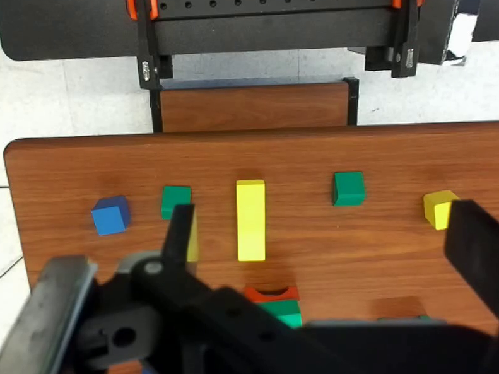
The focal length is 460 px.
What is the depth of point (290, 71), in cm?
121.0
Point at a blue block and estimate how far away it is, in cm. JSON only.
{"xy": [109, 212], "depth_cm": 47.3}
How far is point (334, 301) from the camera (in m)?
0.55
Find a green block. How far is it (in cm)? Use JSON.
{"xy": [347, 180], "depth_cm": 48.6}
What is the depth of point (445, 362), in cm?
8.5
